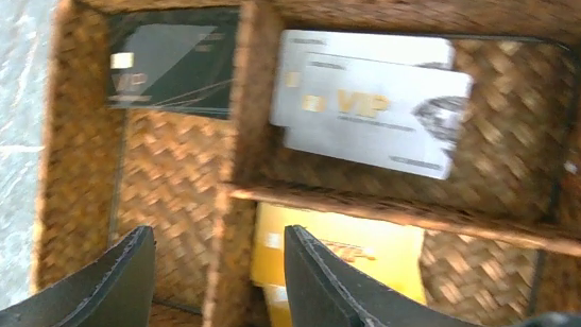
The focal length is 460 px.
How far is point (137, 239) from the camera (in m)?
0.12
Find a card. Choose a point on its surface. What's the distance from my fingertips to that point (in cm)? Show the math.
Where the fingertips would meet: pixel (219, 235), depth ≈ 14.9 cm
Card: pixel (379, 108), depth ≈ 24.1 cm
Forward = object depth − fingertip depth = 24.1 − 14.9 = 9.2 cm
Right of the fingertips ≈ 8.4 cm
Down from the fingertips ≈ -5.6 cm
Distance = √(forward² + right² + down²) = √(9.2² + 8.4² + (-5.6)²) = 13.7 cm
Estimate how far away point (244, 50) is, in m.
0.21
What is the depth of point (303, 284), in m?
0.11
